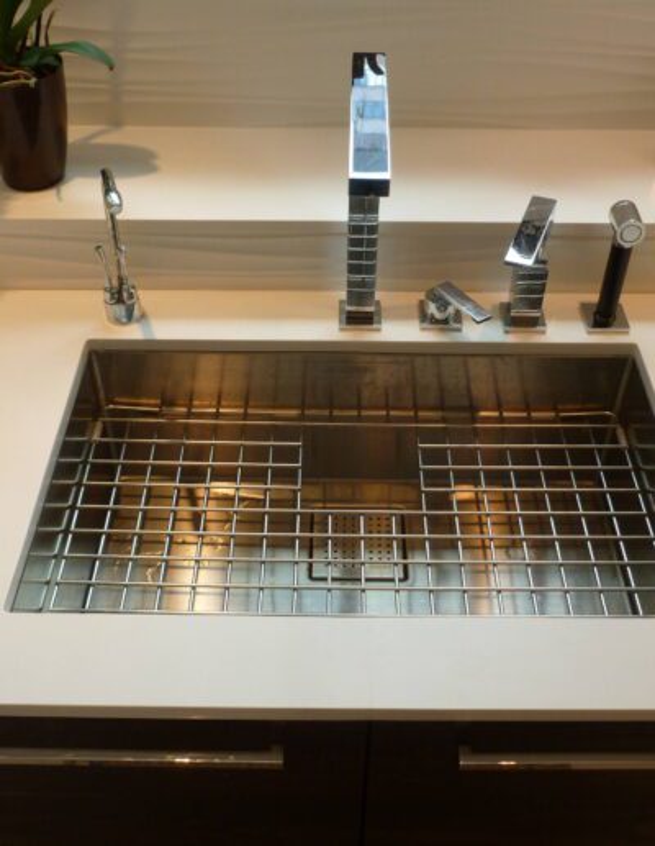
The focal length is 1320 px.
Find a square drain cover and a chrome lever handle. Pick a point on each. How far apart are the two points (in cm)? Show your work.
Square drain cover: pixel (357, 546), depth ≈ 170.0 cm
Chrome lever handle: pixel (449, 307), depth ≈ 162.0 cm
Offset in the image plane ≈ 32.1 cm
Depth offset = 170.0 - 162.0 = 8.0 cm
Total distance = √(offset in the image plane² + depth offset²) = √(32.1² + 8.0²) = 33.1 cm
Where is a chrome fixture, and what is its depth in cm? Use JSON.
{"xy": [365, 187], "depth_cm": 142.0}
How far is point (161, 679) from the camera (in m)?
1.305
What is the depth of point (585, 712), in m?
1.292
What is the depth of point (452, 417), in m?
1.700
